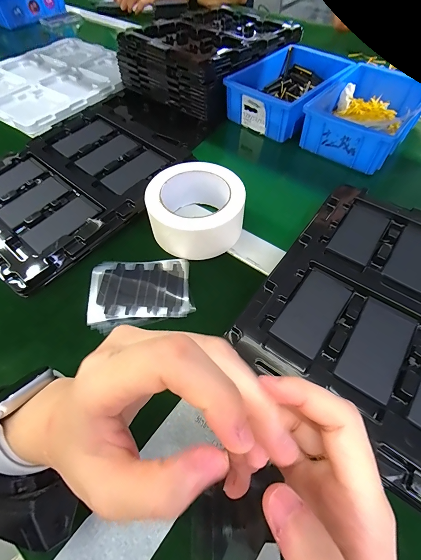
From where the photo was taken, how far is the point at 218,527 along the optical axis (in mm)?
207

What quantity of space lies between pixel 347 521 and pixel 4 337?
327 mm

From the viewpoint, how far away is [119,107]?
1.871 feet

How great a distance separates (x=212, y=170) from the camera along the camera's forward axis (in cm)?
35.3

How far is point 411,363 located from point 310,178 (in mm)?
359

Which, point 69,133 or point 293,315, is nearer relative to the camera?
point 293,315

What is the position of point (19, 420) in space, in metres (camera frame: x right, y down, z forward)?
(-0.104, 0.077, 0.158)

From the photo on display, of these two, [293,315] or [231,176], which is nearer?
[293,315]

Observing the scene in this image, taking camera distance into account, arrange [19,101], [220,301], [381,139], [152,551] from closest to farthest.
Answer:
[152,551] < [220,301] < [381,139] < [19,101]

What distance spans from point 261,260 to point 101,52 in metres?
0.725

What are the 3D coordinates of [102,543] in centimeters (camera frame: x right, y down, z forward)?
(-7.6, 18.7, 20.4)

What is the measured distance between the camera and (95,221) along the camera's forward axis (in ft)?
1.180

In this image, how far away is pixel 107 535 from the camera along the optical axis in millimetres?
207

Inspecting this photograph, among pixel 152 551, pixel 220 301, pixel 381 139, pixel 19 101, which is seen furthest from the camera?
pixel 19 101

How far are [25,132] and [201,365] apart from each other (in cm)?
62.1

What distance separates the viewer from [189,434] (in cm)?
24.1

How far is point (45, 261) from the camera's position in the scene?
0.328 m

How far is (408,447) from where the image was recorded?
20.5cm

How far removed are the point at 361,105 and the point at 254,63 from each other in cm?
20.2

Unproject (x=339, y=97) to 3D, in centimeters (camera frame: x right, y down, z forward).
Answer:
(22.3, -31.6, 50.1)

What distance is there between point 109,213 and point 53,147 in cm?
18.4

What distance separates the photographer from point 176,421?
0.248 metres

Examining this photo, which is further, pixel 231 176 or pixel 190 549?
pixel 231 176
